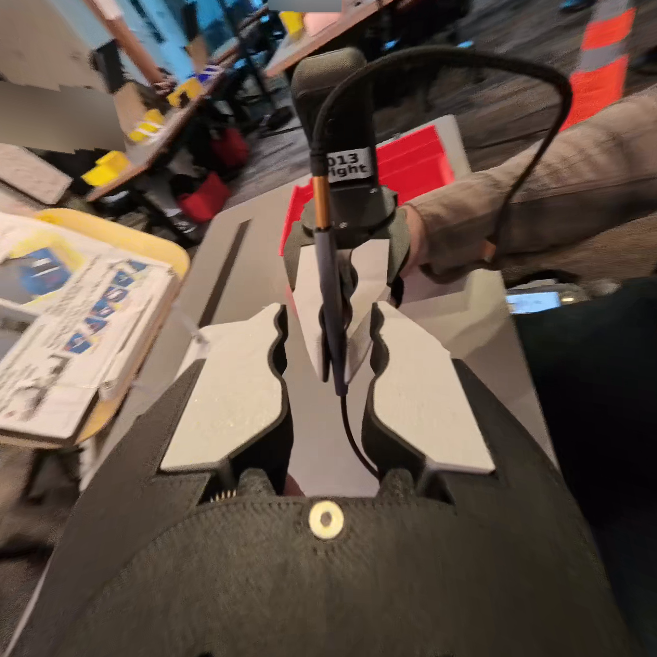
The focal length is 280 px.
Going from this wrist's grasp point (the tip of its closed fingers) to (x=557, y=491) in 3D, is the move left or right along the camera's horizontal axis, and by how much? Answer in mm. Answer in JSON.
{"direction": "right", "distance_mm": 47}

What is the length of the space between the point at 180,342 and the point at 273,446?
66.6 cm

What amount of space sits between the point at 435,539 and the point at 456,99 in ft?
8.98

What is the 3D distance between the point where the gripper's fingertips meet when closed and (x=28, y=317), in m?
0.45

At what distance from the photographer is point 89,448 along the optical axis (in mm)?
1349

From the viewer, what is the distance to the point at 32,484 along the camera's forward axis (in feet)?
5.08

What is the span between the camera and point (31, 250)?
399mm

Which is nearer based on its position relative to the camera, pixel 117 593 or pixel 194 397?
pixel 117 593

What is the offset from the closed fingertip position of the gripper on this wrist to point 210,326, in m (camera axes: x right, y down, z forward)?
(-0.267, 0.005, 0.479)

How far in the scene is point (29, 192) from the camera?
1.25 m

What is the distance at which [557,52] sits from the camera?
1766 millimetres

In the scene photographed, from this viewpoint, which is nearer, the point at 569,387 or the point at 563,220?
the point at 563,220

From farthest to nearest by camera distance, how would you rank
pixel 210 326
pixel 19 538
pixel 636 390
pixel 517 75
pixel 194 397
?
pixel 517 75 > pixel 19 538 > pixel 210 326 > pixel 636 390 > pixel 194 397

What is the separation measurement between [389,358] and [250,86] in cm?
568.7

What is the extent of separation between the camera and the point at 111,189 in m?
2.10

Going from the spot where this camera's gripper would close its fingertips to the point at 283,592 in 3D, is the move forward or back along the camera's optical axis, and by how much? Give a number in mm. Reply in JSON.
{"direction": "back", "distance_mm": 102}

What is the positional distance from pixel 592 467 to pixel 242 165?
3.81 m

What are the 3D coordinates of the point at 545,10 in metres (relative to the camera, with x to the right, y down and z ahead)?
(1.652, -2.417, 2.097)

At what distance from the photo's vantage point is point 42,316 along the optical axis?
0.37 meters

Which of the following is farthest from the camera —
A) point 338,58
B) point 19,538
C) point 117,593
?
point 19,538

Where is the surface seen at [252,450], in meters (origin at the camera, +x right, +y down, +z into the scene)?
(-0.018, 0.029, 0.065)

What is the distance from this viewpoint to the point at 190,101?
2552mm

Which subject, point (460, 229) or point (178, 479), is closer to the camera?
point (178, 479)

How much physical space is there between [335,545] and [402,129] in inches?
103.75

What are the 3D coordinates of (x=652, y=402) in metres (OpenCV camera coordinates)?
(0.341, 0.078, 0.290)

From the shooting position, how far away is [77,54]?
15.556 ft

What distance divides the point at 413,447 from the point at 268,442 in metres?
0.04
